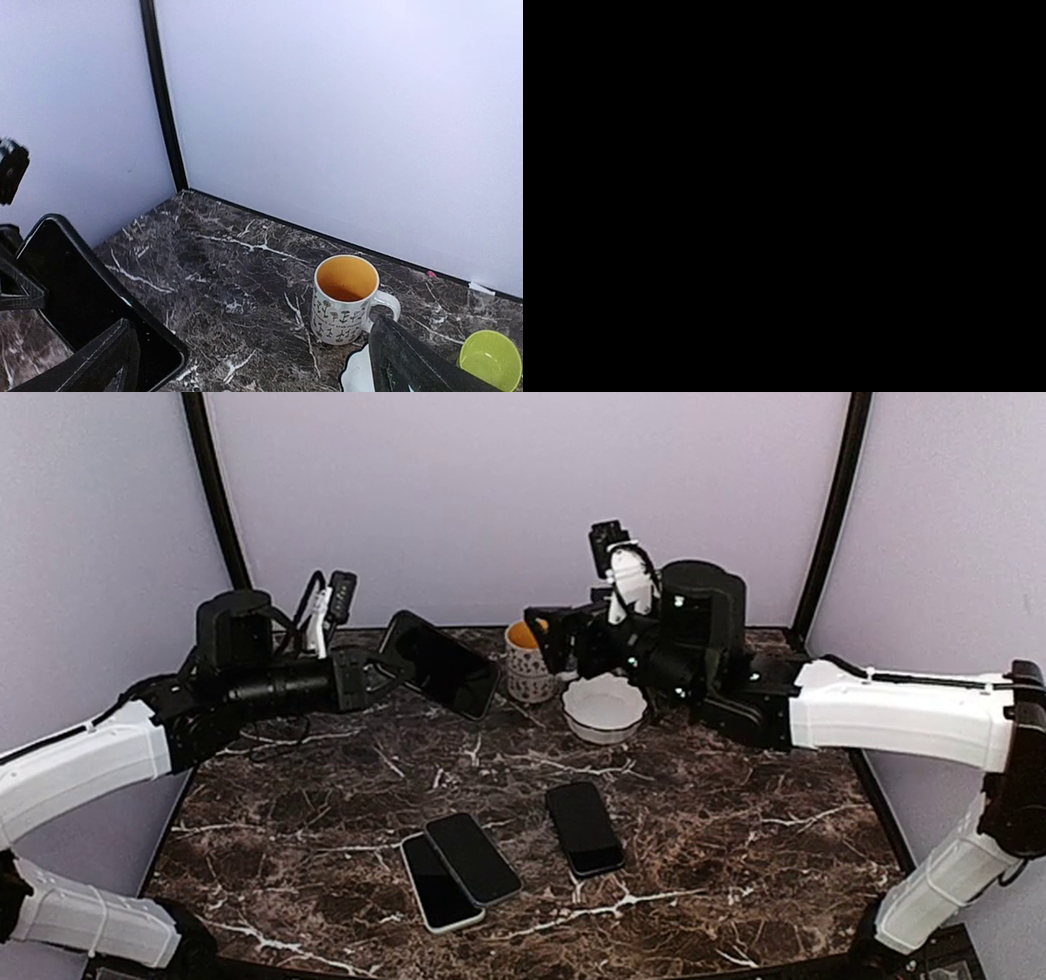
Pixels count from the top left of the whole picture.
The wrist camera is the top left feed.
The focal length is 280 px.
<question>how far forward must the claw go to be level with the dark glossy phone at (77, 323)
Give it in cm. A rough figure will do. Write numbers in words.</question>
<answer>Four centimetres</answer>
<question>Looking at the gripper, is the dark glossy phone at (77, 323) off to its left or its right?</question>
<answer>Left</answer>
